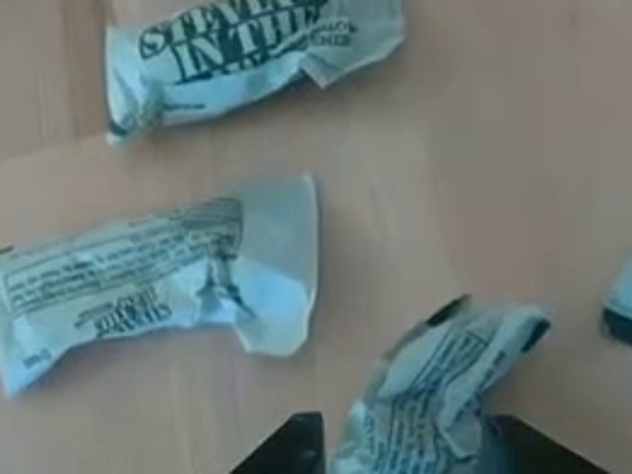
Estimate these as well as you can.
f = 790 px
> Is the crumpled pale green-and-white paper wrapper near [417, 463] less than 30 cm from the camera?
yes
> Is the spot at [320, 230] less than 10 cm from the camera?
no
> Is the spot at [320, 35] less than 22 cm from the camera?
yes
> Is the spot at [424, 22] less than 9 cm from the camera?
no
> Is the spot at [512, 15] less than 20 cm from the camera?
yes
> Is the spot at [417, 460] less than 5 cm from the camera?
no
